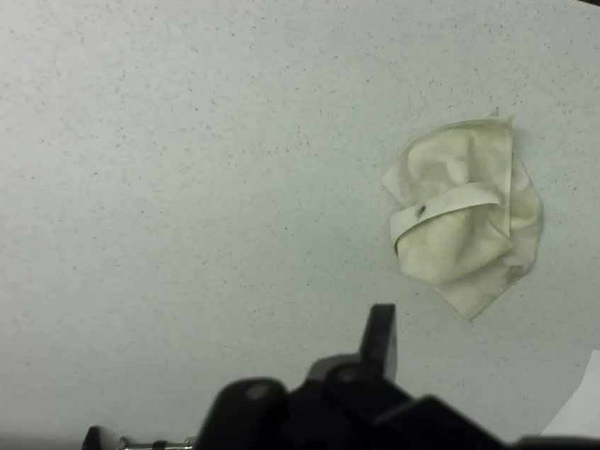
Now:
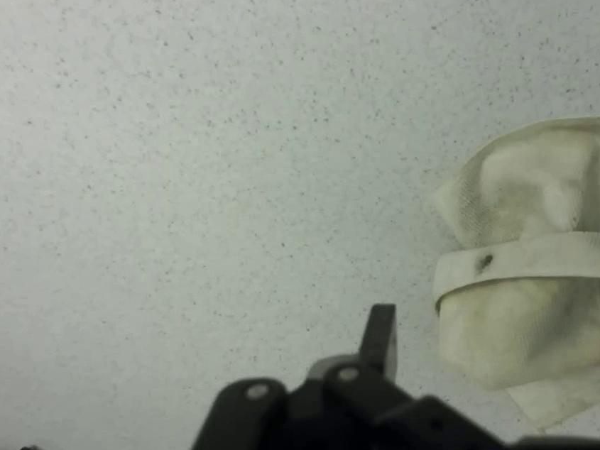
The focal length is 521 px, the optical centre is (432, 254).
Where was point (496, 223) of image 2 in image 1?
[422, 189]
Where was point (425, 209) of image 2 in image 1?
[376, 188]
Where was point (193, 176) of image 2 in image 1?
[219, 192]
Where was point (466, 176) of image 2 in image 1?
[399, 164]
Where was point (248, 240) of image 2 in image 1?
[262, 229]
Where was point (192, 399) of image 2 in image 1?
[226, 355]
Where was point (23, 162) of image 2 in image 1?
[90, 202]
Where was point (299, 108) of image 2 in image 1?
[289, 137]
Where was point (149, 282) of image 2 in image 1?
[190, 273]
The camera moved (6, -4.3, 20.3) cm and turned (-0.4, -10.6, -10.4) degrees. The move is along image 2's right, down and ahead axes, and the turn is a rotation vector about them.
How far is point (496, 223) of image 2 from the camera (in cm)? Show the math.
Match in image 1: (422, 189)
Lens distortion: small
With the camera's turn undone = (422, 189) rotated by (0.4, 10.6, 10.4) degrees = (531, 192)
Disparity in x = 531 - 496 = 35 px
Pixels from centre = 531 - 432 = 99 px
Depth = (focal length * move right - pixels from centre * move ahead) / disparity = (521 * 6 - 99 * 20.3) / 35 = (3126 - 2009.7) / 35 = 1116.3 / 35 = 31.9 cm
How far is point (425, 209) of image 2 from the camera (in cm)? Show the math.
Match in image 1: (376, 188)
Lens distortion: small
With the camera's turn undone = (376, 188) rotated by (0.4, 10.6, 10.4) degrees = (485, 184)
Disparity in x = 485 - 425 = 60 px
Pixels from centre = 485 - 432 = 53 px
Depth = (focal length * move right - pixels from centre * move ahead) / disparity = (521 * 6 - 53 * 20.3) / 60 = (3126 - 1075.9) / 60 = 2050.1 / 60 = 34.2 cm
